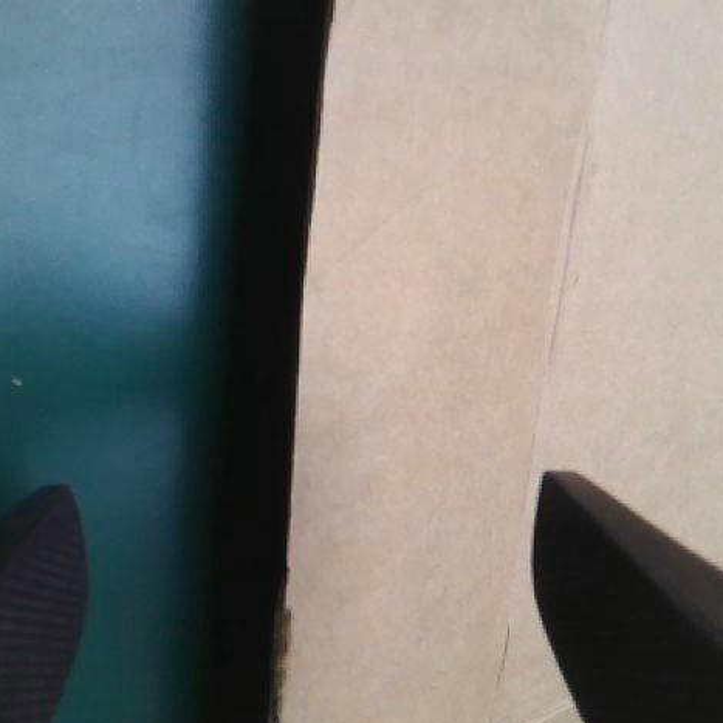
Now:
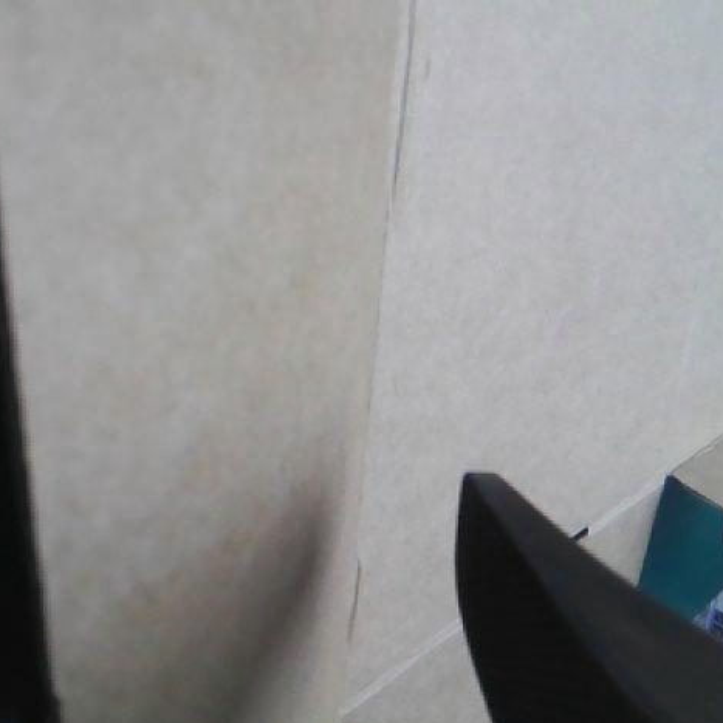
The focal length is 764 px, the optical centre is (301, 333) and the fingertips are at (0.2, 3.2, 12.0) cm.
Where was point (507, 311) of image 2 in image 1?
[627, 445]
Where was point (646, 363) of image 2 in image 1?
out of view
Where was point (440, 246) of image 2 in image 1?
[579, 395]
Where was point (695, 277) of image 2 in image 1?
out of view
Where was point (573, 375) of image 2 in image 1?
[679, 500]
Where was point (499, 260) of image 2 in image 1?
[622, 406]
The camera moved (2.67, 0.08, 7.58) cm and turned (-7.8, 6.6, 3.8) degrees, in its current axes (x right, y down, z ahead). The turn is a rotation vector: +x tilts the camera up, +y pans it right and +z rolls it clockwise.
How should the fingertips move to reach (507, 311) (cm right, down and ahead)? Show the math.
In image 1: (627, 445)
Lens distortion: small, but there's too little parallax to triangulate reliably
Estimated depth ≈ 19.2 cm
Right of the camera = (x - centre x) · depth / focal length = (507 - 301) · 19.2 / 764 = 5.2 cm
Down from the camera = (y - centre y) · depth / focal length = (311 - 333) · 19.2 / 764 = -0.6 cm
Offset = (right, down, depth) - fingertips = (5.2, -0.6, 19.2) - (0.2, 3.2, 12.0) = (5.0, -3.8, 7.2) cm
Between the fingers? no
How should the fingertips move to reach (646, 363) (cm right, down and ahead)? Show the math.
In image 1: out of view, so can't triangulate
Estimated depth ≈ 26.5 cm
Right of the camera ≈ 11.8 cm
Down from the camera ≈ 1.0 cm
Offset = (right, down, depth) - fingertips = (11.8, 1.0, 26.5) - (0.2, 3.2, 12.0) = (11.6, -2.2, 14.5) cm
Between the fingers? no
